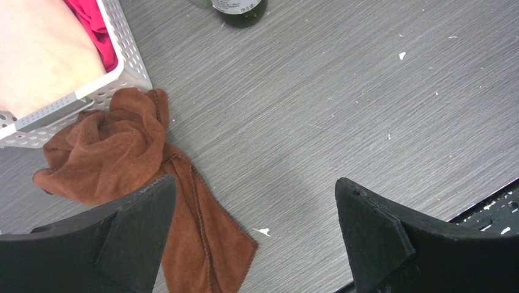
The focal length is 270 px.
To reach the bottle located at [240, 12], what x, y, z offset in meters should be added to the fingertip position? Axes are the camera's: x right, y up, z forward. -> -0.020, 0.185, 0.175
